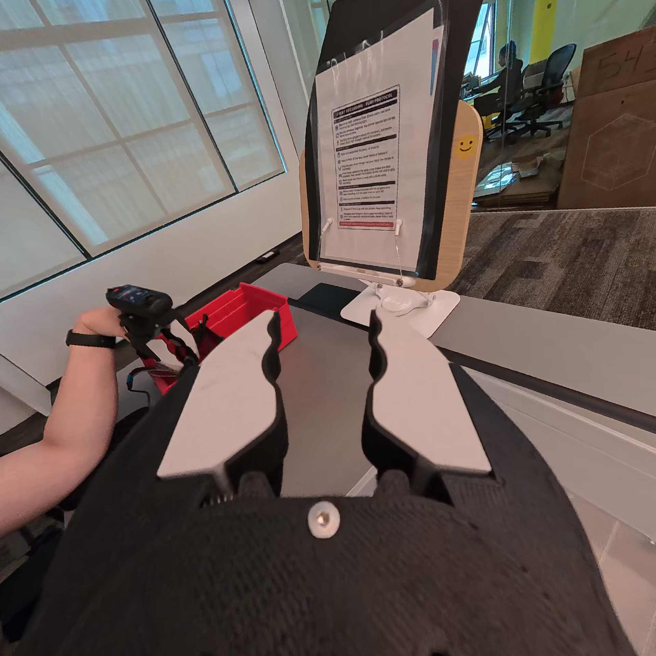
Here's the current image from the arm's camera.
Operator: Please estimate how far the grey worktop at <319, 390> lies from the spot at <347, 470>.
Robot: 15.3 cm
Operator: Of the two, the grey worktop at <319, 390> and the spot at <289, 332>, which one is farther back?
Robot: The spot at <289, 332>
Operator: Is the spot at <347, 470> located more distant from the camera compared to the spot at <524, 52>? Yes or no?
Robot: No
